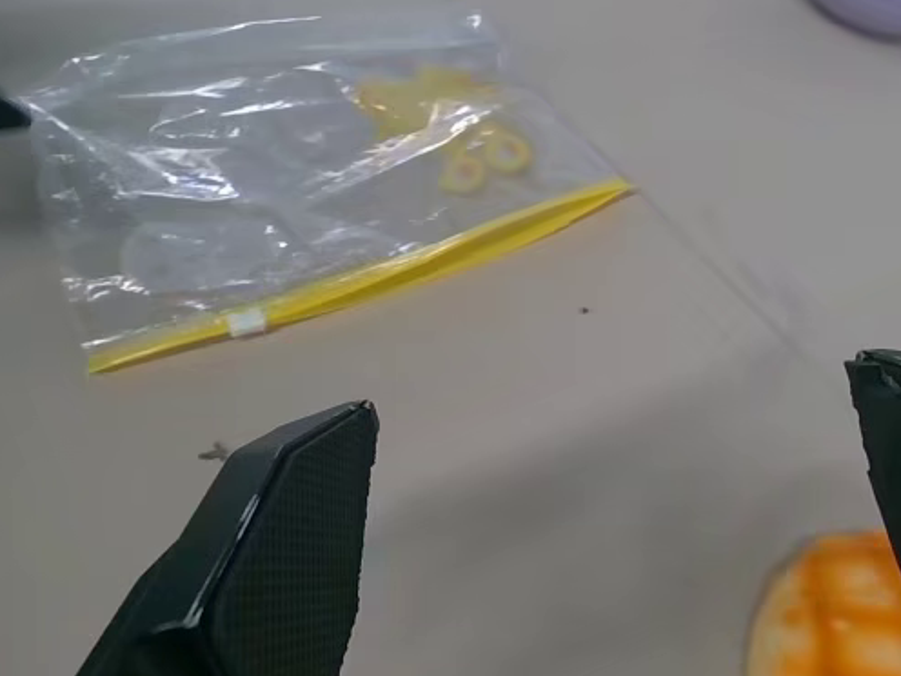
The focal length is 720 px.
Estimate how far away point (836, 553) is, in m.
0.207
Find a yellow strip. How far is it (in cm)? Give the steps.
Pixel: (514, 229)
Edge pixels: (90, 372), (619, 197)
Span in the image = sqrt((619 - 90)^2 + (372 - 197)^2) = 557 px
Actual span: about 20.3 cm
Distance from the camera = focal length * actual span / span in the image = 720 * 20.3 / 557 = 26.2 cm
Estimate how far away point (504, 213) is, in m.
0.286
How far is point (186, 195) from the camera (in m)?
0.259
